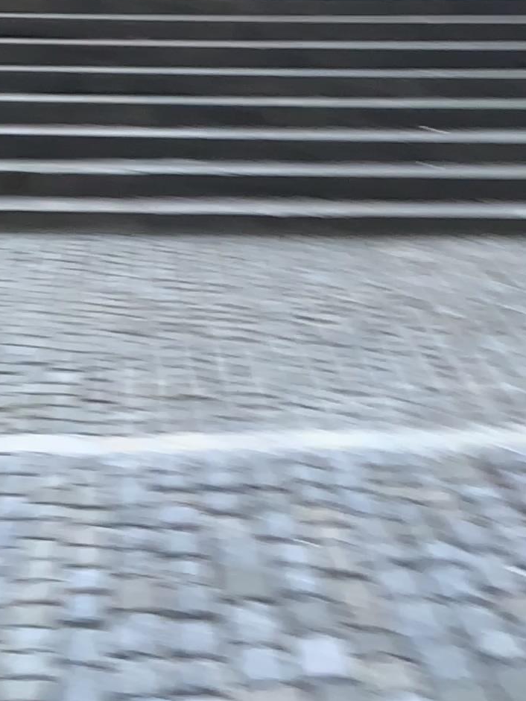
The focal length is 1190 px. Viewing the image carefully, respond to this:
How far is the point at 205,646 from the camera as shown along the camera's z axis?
2.47 meters

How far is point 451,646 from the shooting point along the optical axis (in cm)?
252

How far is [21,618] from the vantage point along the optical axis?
2546mm

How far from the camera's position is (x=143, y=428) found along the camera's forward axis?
3683 mm

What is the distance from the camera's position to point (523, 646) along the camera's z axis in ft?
8.33

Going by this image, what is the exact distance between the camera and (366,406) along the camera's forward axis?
394 cm

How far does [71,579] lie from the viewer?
8.95 ft

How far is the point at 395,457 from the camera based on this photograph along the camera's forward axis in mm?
3529

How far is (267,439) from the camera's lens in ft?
11.9
